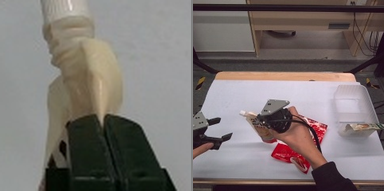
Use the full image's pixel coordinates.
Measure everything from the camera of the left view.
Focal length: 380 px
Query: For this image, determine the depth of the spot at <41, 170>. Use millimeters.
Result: 299 mm.
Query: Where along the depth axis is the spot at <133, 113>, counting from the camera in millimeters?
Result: 366 mm.
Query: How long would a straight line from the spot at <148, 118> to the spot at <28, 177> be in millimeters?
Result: 132 mm.
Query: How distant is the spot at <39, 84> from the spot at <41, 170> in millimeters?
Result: 96 mm.
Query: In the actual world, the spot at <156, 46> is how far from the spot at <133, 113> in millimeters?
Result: 111 mm.
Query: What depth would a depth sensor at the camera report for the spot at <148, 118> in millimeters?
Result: 365 mm.
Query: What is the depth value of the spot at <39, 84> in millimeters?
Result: 364 mm.
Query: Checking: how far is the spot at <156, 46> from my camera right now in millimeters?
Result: 444 mm.
